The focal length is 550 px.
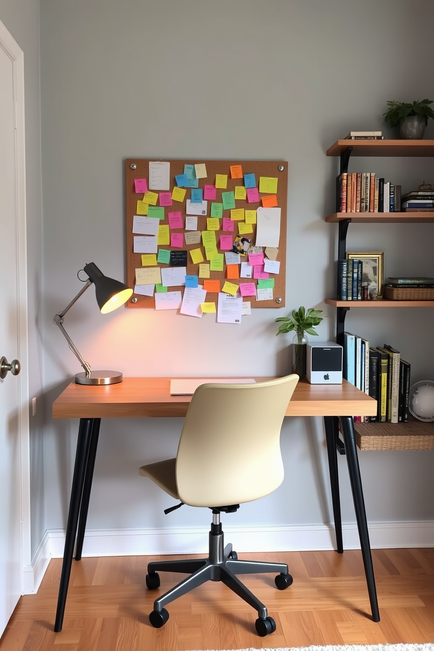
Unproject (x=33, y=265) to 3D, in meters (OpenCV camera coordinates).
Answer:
(-0.80, -0.26, 2.40)

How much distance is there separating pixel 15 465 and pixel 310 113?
2.04 meters

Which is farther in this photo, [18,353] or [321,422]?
[321,422]

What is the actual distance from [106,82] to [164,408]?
1.52 m

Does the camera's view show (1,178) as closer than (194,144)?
Yes

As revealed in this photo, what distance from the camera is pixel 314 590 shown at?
237 cm

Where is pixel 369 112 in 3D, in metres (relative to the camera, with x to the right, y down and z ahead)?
(0.73, -1.02, 2.62)

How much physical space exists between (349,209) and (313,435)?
110cm

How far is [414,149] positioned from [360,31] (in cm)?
63

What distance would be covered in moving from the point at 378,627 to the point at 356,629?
0.30ft

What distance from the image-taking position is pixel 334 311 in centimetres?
271

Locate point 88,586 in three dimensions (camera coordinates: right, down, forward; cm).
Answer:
(-56, 114, 239)

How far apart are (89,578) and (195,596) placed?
0.50 meters

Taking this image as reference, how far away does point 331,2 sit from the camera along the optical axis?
2574 millimetres

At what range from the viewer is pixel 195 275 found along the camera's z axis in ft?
8.65

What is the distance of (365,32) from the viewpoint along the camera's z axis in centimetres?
259

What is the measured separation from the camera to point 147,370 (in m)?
2.66

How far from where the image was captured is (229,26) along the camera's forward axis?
100 inches

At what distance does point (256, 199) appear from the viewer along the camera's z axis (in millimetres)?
2611

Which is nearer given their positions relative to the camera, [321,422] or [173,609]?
[173,609]

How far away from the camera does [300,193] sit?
104 inches
